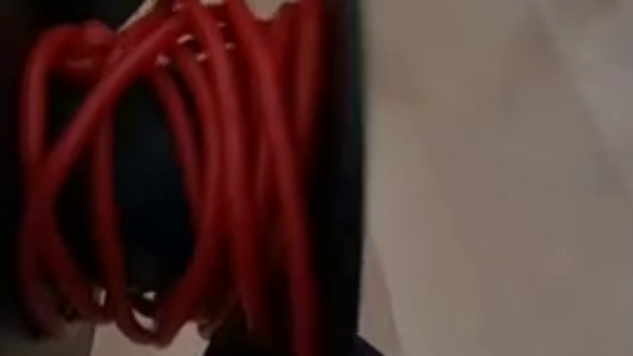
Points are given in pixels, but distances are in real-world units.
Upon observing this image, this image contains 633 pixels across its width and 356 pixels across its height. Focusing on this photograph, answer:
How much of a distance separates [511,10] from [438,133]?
11.1 cm

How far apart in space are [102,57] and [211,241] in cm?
2.8

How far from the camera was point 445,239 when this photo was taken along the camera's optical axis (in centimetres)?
30.4

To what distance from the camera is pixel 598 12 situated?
17.14 inches

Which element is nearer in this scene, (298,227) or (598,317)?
(298,227)

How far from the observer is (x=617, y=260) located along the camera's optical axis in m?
0.32

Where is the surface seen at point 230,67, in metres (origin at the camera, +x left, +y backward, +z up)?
(0.010, -0.091, 0.013)

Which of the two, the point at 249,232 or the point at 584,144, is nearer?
the point at 249,232

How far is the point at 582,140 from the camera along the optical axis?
14.35 inches

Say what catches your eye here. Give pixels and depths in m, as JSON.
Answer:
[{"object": "black spool", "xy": [147, 173], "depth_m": 0.094}]

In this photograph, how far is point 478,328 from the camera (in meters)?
0.28

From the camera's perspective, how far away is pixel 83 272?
9.6 cm

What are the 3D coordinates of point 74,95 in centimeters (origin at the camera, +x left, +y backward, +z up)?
(3.1, -9.5, 1.1)

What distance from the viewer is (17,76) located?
89 millimetres

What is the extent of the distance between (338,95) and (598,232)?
0.27 m

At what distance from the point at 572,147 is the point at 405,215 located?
10.1 cm

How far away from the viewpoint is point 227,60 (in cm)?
9.1
